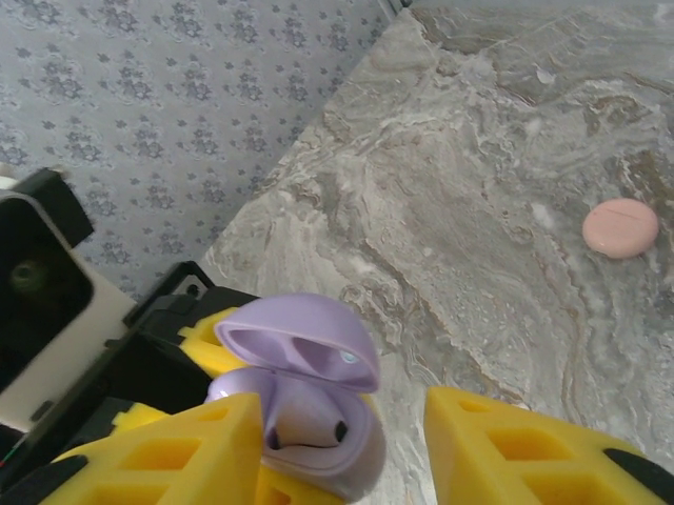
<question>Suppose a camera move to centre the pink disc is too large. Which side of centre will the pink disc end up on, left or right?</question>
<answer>left</answer>
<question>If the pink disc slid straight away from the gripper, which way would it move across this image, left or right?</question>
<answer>right</answer>
